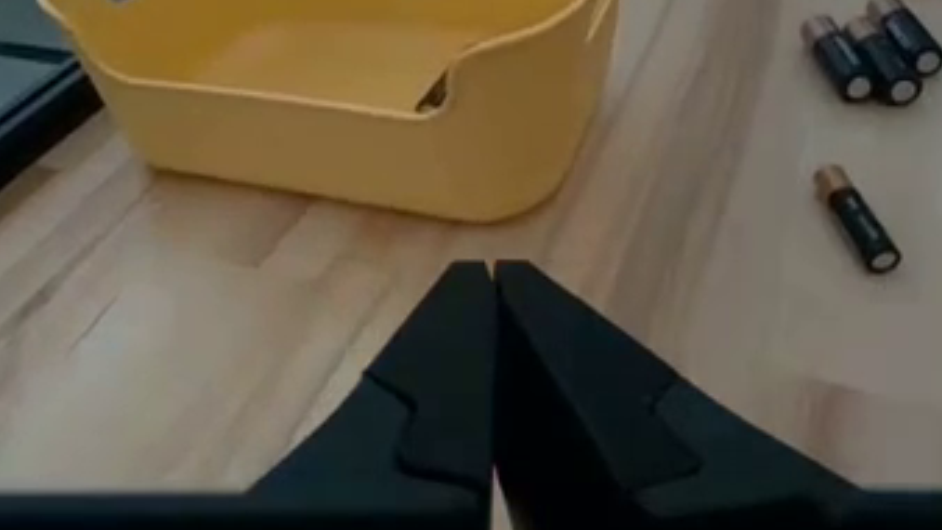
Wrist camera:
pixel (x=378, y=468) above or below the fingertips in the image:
below
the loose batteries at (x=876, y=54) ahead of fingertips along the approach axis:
0.238 m
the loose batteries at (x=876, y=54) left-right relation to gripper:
right
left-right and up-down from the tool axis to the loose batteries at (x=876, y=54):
right: 0.170 m, down: 0.029 m
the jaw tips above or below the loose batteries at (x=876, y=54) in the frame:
below
